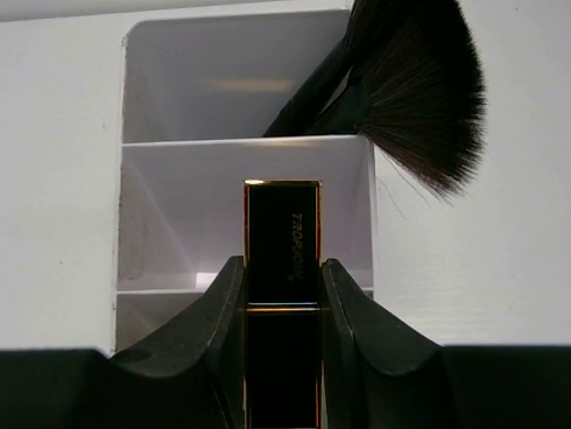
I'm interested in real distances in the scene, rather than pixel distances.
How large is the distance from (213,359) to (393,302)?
19.0 centimetres

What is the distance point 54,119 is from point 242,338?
0.303m

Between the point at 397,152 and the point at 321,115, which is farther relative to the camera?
the point at 321,115

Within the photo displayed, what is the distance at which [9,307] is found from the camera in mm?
266

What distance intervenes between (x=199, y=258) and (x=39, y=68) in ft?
0.827

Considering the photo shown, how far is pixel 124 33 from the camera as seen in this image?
1.304 ft

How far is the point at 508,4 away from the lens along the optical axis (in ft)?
1.246

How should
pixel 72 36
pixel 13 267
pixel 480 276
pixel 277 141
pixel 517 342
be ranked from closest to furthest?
pixel 277 141, pixel 517 342, pixel 480 276, pixel 13 267, pixel 72 36

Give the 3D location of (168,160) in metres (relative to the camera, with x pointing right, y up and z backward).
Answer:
(-0.045, 0.021, -0.178)

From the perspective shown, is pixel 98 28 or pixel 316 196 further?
pixel 98 28

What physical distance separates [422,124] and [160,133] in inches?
4.85

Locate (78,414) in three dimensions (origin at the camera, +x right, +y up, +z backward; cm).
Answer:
(-1.6, -1.5, -3.5)

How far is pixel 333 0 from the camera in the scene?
0.403 metres

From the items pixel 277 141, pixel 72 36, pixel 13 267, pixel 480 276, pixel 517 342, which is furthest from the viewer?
pixel 72 36

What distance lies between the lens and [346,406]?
8.1 cm

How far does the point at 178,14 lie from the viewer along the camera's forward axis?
0.407 m

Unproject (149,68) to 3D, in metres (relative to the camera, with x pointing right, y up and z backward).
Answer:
(-0.057, 0.062, -0.192)

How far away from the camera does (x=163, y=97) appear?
0.675 ft

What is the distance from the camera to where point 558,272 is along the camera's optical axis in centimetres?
25.1

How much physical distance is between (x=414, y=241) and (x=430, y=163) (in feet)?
0.462

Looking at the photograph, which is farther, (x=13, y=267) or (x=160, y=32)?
(x=13, y=267)

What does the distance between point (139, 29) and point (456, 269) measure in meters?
0.201

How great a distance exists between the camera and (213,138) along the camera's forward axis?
23.3 cm
